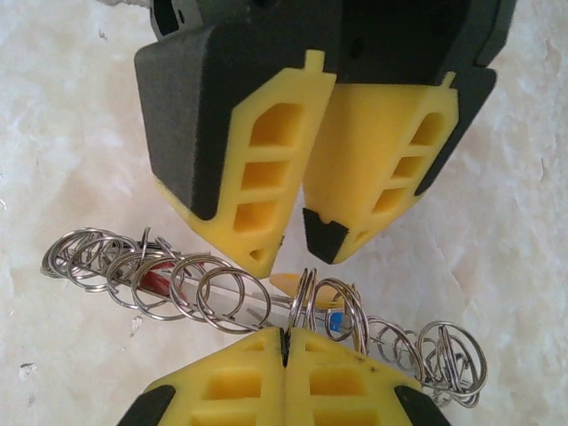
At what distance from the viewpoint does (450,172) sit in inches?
12.19

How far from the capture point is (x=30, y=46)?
0.658 ft

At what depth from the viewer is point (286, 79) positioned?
0.204 feet

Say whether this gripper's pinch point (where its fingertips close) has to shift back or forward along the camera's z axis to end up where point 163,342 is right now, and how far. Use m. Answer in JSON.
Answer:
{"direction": "forward", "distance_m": 0.107}

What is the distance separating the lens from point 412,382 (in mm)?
64

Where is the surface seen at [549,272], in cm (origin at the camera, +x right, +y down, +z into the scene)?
(25.9, 5.5, 33.7)

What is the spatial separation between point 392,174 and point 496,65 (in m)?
0.362

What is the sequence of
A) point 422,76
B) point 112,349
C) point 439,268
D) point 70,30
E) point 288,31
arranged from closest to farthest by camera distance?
point 288,31
point 422,76
point 112,349
point 70,30
point 439,268

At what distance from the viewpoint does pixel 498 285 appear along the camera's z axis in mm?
308

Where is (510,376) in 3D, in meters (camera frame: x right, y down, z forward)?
(0.194, 0.137, 0.295)

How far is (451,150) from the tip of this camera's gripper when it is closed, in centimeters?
7.3

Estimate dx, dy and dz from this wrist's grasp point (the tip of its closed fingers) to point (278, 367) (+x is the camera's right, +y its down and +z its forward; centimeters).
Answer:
(-0.2, -0.5, -2.3)

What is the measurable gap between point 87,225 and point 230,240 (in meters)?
0.149

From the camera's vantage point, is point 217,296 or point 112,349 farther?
point 217,296

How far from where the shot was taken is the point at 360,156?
3.83 inches

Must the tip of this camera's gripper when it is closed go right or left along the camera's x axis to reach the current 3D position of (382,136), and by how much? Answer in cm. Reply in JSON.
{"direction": "right", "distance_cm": 2.5}

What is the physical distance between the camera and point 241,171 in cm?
7.1

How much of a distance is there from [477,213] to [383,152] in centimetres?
27.0

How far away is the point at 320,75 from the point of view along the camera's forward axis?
0.066 meters

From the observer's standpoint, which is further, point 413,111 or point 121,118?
point 121,118

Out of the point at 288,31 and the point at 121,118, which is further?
the point at 121,118

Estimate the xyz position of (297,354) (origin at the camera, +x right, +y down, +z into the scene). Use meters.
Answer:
(0.003, 0.030, 0.075)

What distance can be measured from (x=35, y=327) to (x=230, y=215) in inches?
6.50

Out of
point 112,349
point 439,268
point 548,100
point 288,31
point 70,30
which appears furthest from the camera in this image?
point 548,100

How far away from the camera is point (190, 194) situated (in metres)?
0.072

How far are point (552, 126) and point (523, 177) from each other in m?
0.089
